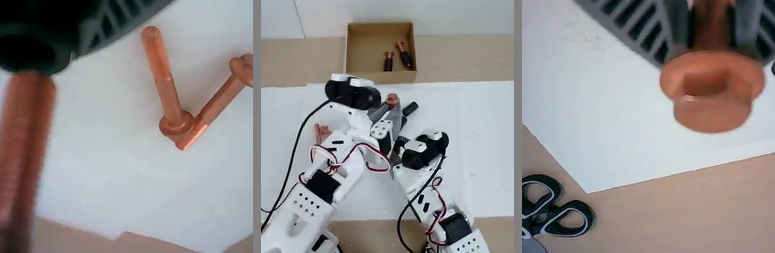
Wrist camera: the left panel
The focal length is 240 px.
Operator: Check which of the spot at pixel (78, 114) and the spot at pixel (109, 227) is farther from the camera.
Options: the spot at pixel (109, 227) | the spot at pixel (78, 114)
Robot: the spot at pixel (109, 227)
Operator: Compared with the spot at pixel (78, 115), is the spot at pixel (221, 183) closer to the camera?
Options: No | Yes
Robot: No
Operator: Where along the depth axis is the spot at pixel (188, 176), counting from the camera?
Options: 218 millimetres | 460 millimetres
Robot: 218 millimetres
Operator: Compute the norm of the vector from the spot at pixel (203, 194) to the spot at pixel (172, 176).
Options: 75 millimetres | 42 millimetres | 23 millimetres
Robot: 42 millimetres
